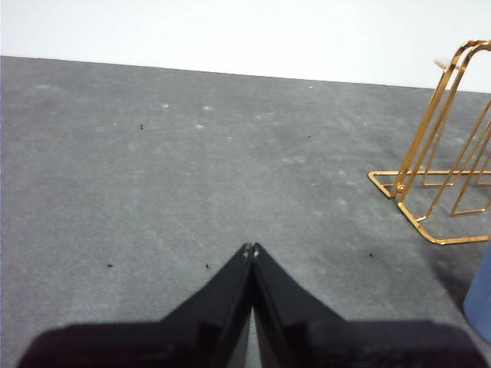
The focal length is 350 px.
Query: Is the blue cup seen at (478,298) within a radius of 470 mm around the gripper fingertips? (yes/no)
Result: yes
